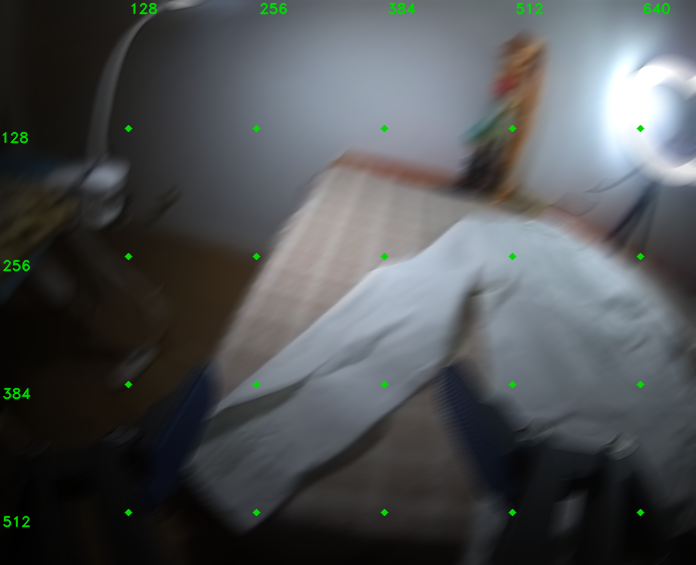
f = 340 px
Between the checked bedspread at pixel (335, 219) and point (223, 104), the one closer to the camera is the checked bedspread at pixel (335, 219).
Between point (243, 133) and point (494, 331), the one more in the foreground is point (494, 331).
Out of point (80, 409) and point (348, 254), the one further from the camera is point (80, 409).
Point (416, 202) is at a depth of 52.0 centimeters.
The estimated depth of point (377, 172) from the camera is 58.5 centimeters.
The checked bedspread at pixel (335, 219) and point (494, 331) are 25.1 centimeters apart.
